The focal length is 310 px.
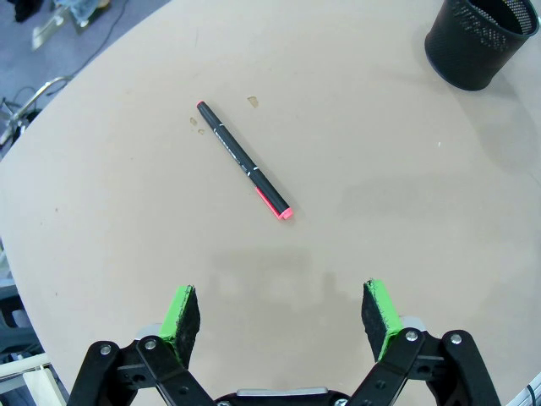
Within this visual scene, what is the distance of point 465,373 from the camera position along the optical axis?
7.1cm

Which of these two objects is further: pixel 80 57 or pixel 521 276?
pixel 80 57

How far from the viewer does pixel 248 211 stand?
0.835 ft

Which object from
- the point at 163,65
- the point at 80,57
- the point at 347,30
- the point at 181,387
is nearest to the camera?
the point at 181,387

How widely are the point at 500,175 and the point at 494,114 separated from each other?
0.200ft

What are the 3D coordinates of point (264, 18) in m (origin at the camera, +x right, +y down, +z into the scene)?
(-0.006, -0.196, 0.276)

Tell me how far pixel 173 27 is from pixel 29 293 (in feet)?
1.186

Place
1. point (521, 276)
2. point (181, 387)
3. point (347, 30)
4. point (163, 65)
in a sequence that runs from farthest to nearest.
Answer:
point (163, 65) → point (347, 30) → point (521, 276) → point (181, 387)

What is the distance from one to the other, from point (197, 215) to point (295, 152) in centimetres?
10.0

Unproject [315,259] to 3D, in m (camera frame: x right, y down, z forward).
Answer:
(0.037, 0.042, 0.242)

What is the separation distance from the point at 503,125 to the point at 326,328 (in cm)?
25.2

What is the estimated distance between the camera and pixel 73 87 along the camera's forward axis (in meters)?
0.305

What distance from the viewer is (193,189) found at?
0.866 ft

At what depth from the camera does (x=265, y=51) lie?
10.65 inches

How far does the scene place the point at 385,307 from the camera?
0.115 meters

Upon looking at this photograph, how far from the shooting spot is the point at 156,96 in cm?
28.2

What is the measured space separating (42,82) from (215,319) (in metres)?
2.038

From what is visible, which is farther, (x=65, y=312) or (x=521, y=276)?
(x=65, y=312)

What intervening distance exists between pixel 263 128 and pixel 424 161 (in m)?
0.143

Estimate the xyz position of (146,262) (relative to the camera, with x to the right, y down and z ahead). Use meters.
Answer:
(-0.113, 0.051, 0.263)

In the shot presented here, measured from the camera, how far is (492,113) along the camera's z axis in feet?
0.756

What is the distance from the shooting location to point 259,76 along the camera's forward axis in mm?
268

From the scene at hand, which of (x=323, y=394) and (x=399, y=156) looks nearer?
(x=323, y=394)
